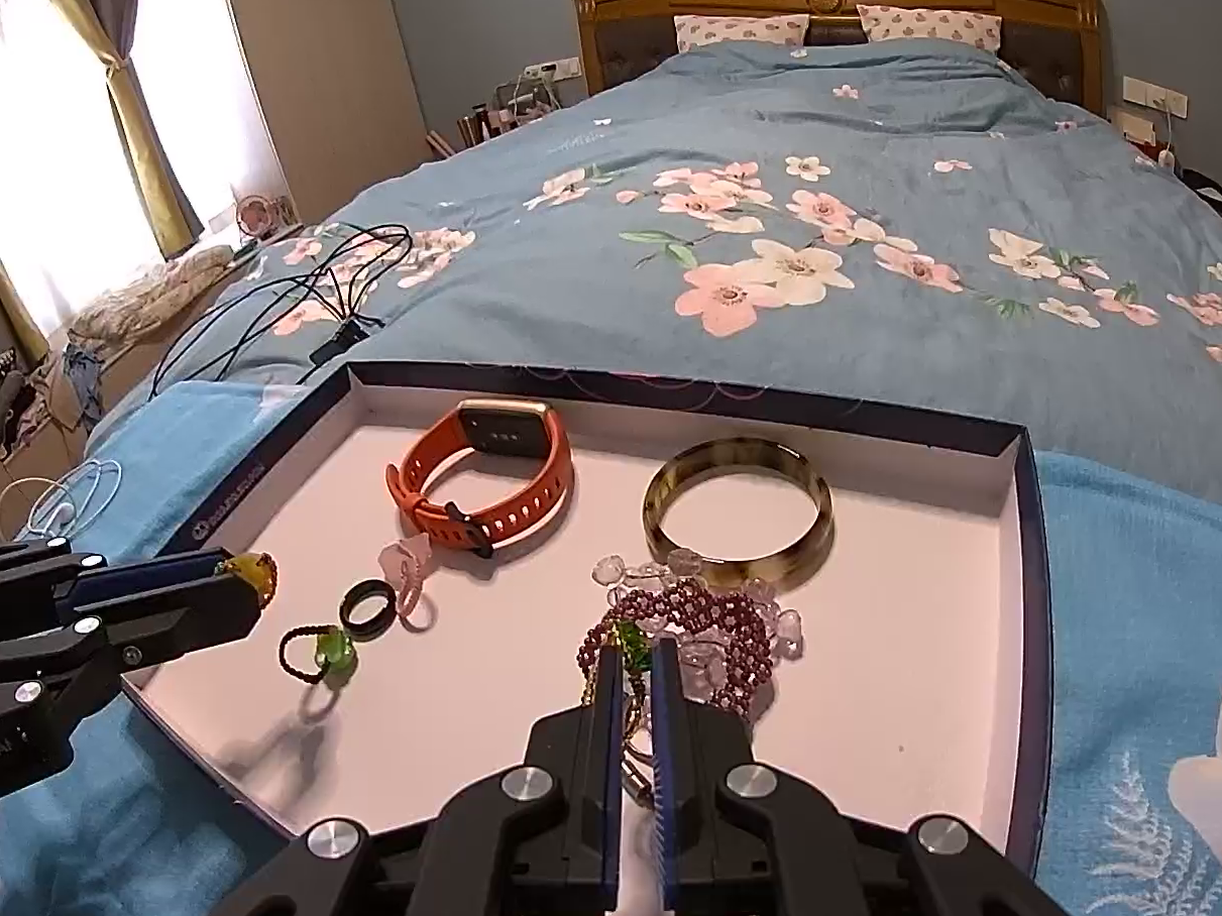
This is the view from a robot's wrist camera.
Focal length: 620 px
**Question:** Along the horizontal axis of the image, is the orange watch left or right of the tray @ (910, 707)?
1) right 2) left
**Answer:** 2

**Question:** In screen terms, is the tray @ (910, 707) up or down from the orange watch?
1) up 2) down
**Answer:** 2

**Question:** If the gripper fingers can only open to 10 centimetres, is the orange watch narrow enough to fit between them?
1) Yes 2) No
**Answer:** 1

